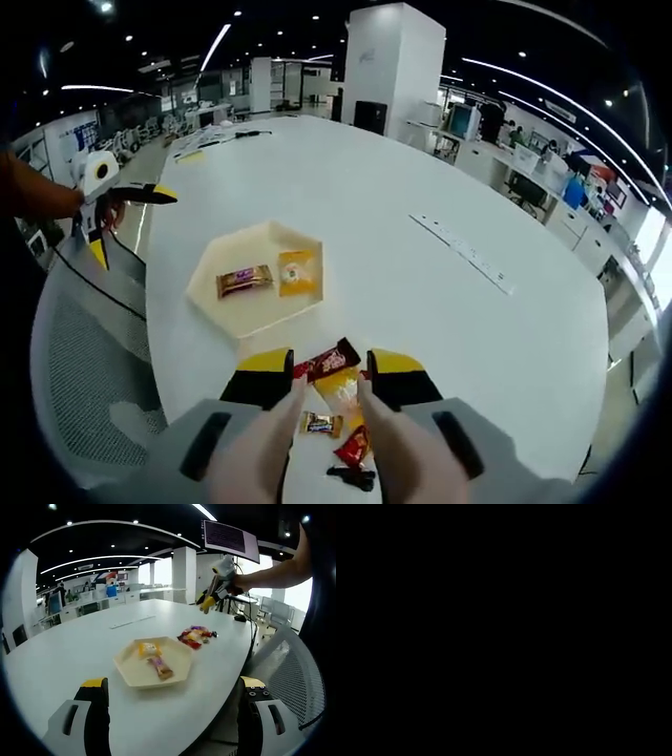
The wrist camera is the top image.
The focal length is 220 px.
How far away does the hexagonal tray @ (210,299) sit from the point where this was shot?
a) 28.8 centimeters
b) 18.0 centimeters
a)

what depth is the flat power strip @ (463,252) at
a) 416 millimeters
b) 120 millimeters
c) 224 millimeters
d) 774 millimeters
a)

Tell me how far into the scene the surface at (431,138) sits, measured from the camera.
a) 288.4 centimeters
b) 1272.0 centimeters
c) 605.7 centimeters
a)

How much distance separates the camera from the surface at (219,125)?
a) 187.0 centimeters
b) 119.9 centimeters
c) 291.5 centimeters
b)

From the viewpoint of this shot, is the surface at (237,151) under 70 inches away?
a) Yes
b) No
a)

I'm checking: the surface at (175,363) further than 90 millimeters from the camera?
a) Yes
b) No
a)

